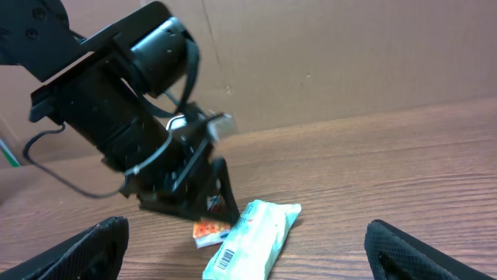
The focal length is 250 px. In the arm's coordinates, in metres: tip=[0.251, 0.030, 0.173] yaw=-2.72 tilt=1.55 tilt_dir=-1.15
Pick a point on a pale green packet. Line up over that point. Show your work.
Pale green packet: at (252, 238)
Spot straight below the gripper: below the picture
Offset right in the picture ~ -0.030 m
Offset up in the picture ~ 0.150 m
Picture right, in the arm's axes = (cos(yaw), sin(yaw)) = (cos(-2.72), sin(-2.72)) = (-0.912, -0.409)
Picture up, in the arm's axes = (-sin(yaw), cos(yaw)) = (0.409, -0.912)
Move = offset right * picture right + offset up * picture up = -0.030 * (-0.912, -0.409) + 0.150 * (0.409, -0.912) = (0.089, -0.125) m
Target = tip + move = (0.251, 0.030) + (0.089, -0.125) = (0.340, -0.095) m
Distance to move = sqrt(0.089**2 + (-0.125)**2) = 0.153 m
Lined up already (within 0.02 m)? 0.153 >= 0.02, so no
